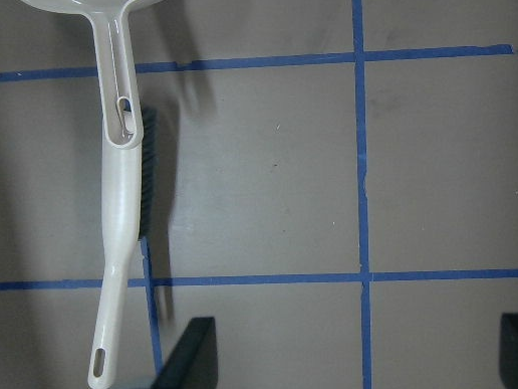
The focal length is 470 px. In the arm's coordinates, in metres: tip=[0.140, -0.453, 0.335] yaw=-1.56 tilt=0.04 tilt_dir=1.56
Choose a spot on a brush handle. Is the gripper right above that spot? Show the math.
Brush handle: at (120, 163)
Going straight down, the gripper lands at: (349, 180)
Error right in the image ≈ -0.218 m
Error up in the image ≈ 0.027 m
Image right, in the arm's axes = (cos(yaw), sin(yaw)) = (cos(-1.56), sin(-1.56)) = (0.011, -1.000)
Image up, in the arm's axes = (-sin(yaw), cos(yaw)) = (1.000, 0.011)
Move = error right · image right + error up · image up = -0.218 · (0.011, -1.000) + 0.027 · (1.000, 0.011) = (0.025, 0.218) m
Goal = tip + move = (0.140, -0.453) + (0.025, 0.218) = (0.165, -0.235) m
Distance to move = √(0.025² + 0.218²) = 0.219 m
Lined up (within 0.02 m)? 0.219 ≥ 0.02, so no
